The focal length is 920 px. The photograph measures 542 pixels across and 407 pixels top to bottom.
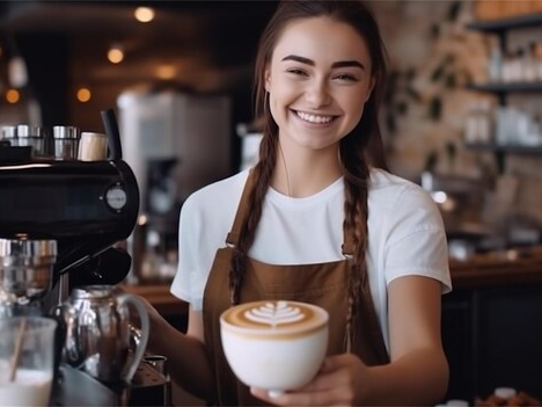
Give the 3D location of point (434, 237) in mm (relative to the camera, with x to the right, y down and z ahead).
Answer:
(250, 51, 1417)

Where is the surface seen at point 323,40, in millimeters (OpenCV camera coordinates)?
(81, -250, 1414)

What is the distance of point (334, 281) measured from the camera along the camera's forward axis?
1.46m

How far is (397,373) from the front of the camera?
1.21 metres

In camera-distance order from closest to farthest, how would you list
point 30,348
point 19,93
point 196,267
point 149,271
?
point 30,348, point 196,267, point 149,271, point 19,93

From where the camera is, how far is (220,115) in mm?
6903

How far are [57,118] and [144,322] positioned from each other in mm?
5972

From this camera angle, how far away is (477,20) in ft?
17.4

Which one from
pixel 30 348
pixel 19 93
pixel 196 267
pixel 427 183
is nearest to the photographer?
pixel 30 348

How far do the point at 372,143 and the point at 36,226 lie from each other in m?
0.67

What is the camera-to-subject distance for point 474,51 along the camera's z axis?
556 centimetres

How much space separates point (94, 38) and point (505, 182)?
3292 millimetres

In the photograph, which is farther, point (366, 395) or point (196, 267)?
point (196, 267)

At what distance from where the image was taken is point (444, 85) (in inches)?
229

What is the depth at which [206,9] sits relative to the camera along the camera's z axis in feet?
18.6

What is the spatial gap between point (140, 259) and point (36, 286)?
2504mm

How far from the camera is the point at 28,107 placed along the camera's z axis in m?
6.84

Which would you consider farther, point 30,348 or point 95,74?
point 95,74

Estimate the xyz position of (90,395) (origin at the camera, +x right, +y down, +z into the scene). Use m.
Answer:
(-0.21, 0.23, 1.08)

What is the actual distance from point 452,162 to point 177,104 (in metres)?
2.24

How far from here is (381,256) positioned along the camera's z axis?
4.72 feet

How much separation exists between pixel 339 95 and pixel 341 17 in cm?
14

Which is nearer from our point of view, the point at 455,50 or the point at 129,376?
the point at 129,376
